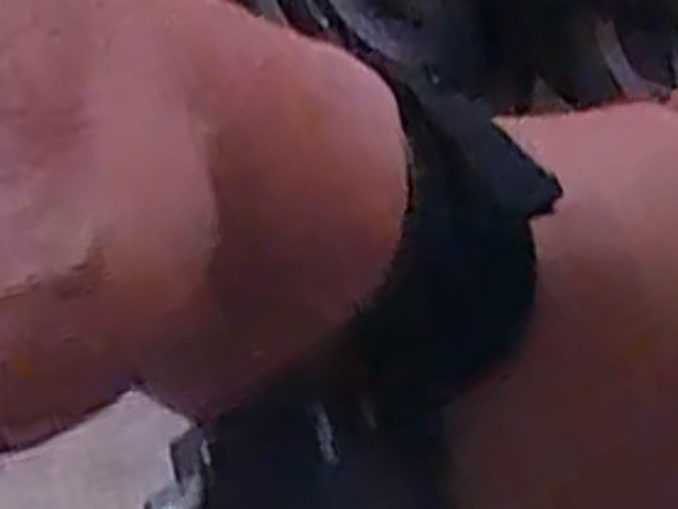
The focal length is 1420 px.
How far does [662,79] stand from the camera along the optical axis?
1.33 m

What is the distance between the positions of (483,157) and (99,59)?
0.10 meters

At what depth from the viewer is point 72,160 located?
136 mm

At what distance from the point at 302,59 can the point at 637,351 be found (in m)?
0.12

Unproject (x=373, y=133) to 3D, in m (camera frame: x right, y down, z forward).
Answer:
(0.005, -0.019, 0.220)

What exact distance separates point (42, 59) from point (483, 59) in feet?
4.03

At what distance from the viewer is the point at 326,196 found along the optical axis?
20.9cm

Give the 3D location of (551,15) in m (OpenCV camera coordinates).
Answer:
(0.208, -0.232, 1.370)

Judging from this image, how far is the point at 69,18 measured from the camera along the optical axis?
15.7 centimetres

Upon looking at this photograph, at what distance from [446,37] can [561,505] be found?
41.17 inches

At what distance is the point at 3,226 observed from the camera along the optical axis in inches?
4.89

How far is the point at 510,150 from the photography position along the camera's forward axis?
24.7cm

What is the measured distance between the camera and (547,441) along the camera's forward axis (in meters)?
0.30

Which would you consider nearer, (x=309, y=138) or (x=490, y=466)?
(x=309, y=138)

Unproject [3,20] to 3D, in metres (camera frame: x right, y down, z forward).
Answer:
(-0.032, -0.023, 0.140)

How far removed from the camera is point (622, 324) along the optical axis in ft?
0.98

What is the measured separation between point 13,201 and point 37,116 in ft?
0.04

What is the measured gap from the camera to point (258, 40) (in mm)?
204

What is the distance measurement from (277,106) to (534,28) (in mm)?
1205
